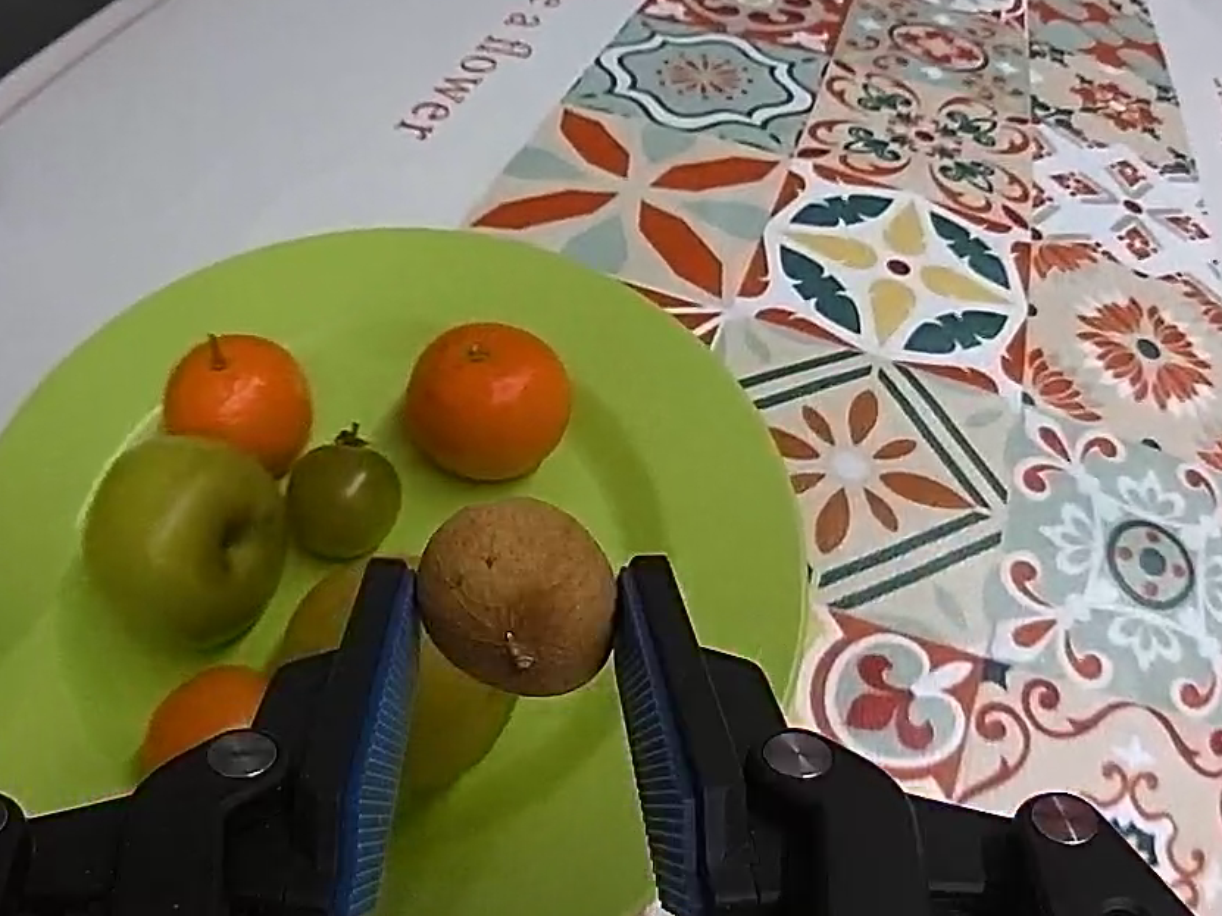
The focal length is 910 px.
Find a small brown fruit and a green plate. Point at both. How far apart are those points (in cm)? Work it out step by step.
Small brown fruit: pixel (515, 578), depth ~ 10.6 cm
Green plate: pixel (522, 863), depth ~ 16.0 cm
Offset in the image plane ~ 7.6 cm
Depth offset = 16.0 - 10.6 = 5.4 cm
Distance = sqrt(offset in the image plane**2 + depth offset**2) = sqrt(7.6**2 + 5.4**2) = 9.3 cm
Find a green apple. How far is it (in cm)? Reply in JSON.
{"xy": [188, 538], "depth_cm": 18.2}
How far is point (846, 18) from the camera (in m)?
0.424
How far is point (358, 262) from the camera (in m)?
0.278
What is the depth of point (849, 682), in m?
0.198
